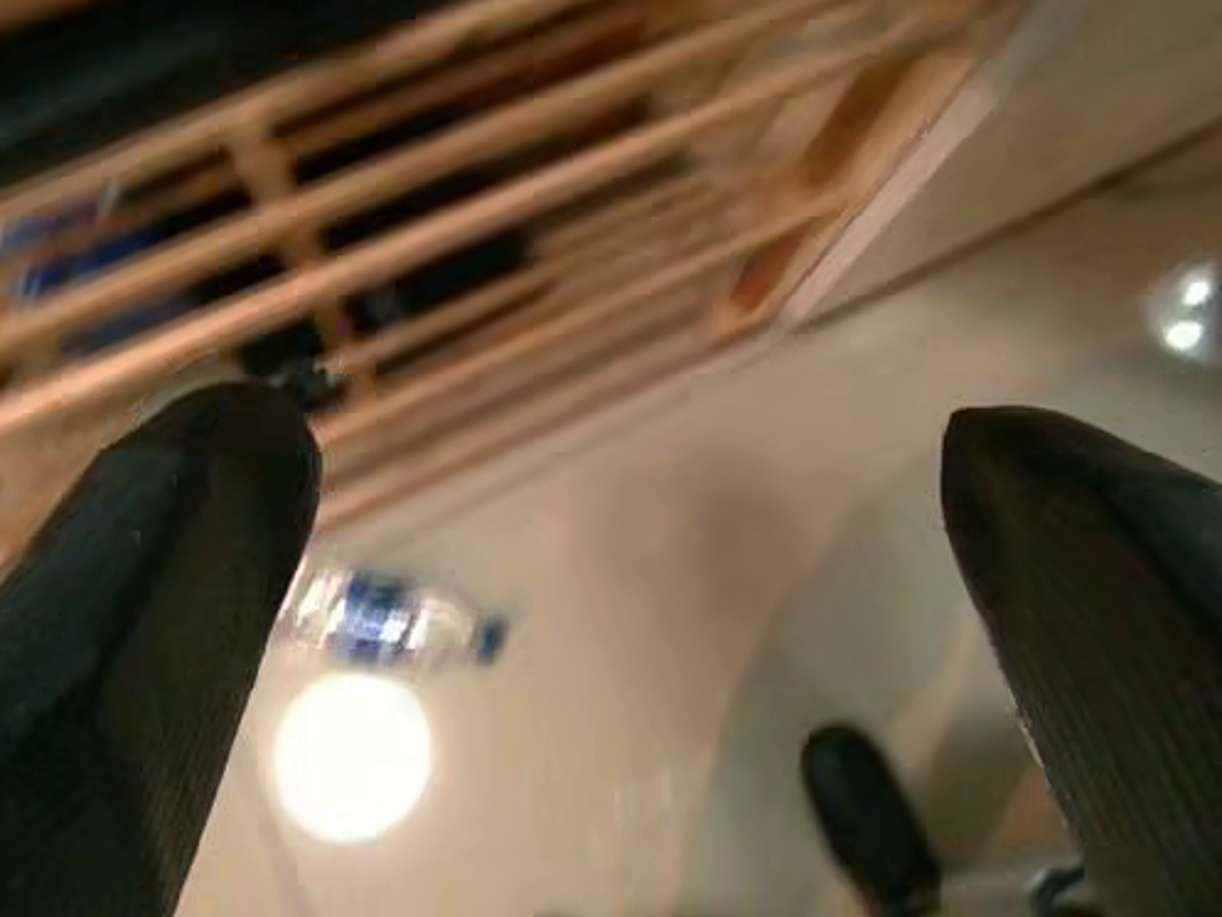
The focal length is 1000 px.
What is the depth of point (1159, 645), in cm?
6.8
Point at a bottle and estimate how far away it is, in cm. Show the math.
Pixel: (355, 615)
Edges: (382, 667), (402, 578)
Size in pixels = sqrt((402 - 382)^2 + (667 - 578)^2) = 91 px
Real size: about 6.5 cm
Distance = focal length * real size / size in pixels = 1000 * 6.5 / 91 = 71.4 cm
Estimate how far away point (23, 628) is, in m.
0.060
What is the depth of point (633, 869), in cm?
71.2
